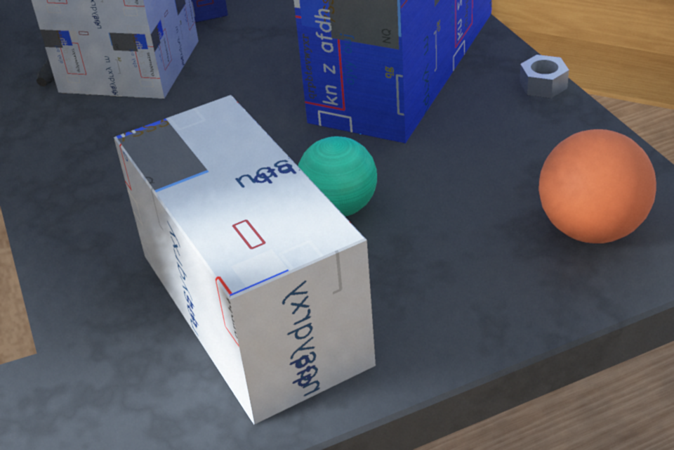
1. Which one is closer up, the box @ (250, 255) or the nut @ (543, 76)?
box
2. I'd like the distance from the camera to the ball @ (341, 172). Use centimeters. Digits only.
51.9
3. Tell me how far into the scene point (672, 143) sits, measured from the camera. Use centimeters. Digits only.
205.9
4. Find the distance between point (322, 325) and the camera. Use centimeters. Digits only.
43.1
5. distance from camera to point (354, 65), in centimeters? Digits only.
57.4
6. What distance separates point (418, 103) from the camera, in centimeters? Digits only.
60.0
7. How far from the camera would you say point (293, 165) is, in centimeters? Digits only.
45.6
